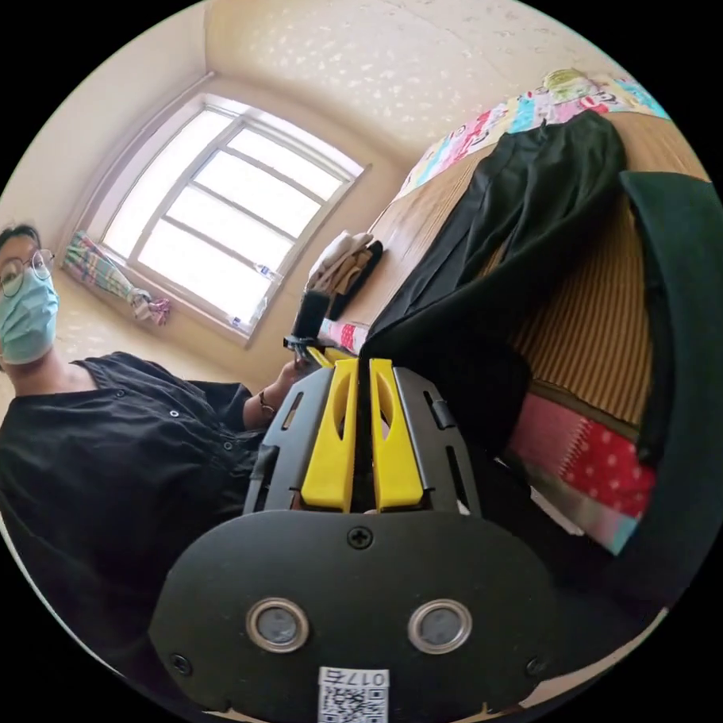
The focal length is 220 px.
**Question:** Estimate the distance from the camera to the spot at (378, 292). Use metres.
**Answer:** About 0.7 metres.

**Question:** nearer the camera? the spot at (263, 382) or the spot at (217, 508)
**Answer:** The spot at (217, 508).

**Question:** camera to the spot at (172, 278) distance pls
Use metres.
**Answer:** About 1.6 metres.

**Question:** What is the depth value of the spot at (399, 177) (metres)?
**Answer:** About 1.8 metres.

**Question:** Depth comparison between the spot at (170, 340) and the spot at (405, 267): which is farther?
**Answer:** The spot at (170, 340).

**Question:** How far is the spot at (170, 340) away from the spot at (405, 267) (metres)?
**Answer:** About 2.1 metres.

